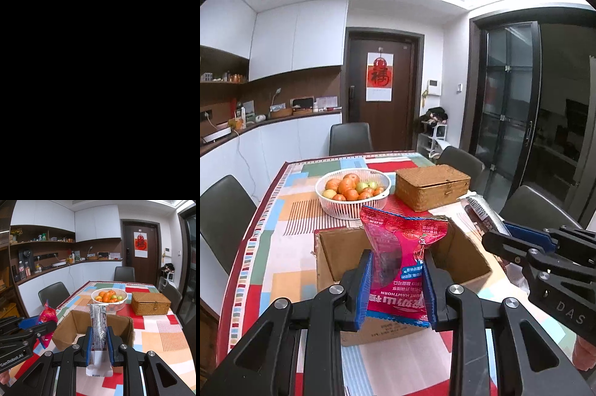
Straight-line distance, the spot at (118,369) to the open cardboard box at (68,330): 0.23 metres.
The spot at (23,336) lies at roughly 0.07 metres from the camera.
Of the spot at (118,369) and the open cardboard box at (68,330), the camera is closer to the spot at (118,369).
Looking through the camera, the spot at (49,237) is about 1.34 metres away.
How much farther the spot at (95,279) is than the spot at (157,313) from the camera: 1.59 metres.
